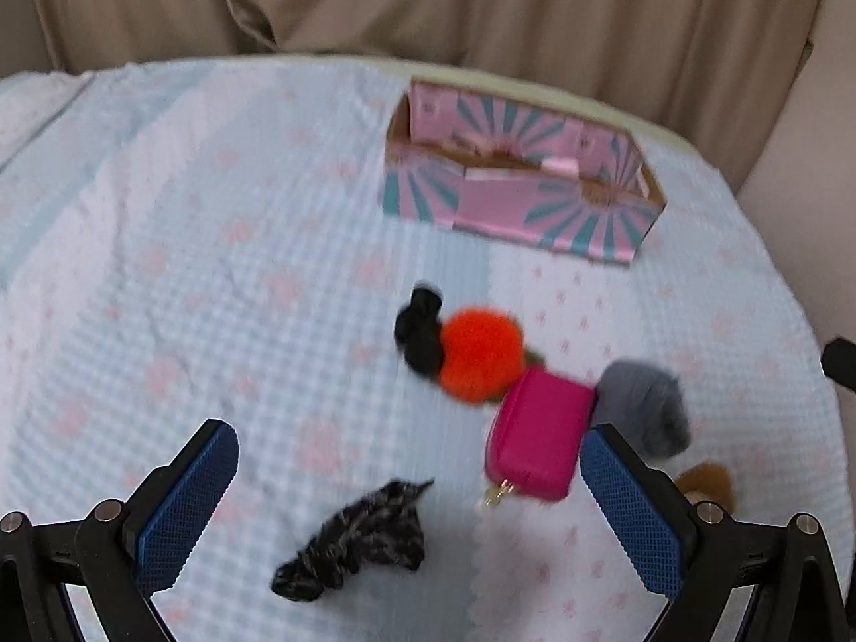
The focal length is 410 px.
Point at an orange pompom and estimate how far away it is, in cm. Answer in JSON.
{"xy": [482, 341], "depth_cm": 31.2}
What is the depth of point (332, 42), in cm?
75.8
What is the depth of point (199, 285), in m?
0.378
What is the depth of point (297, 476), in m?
0.283
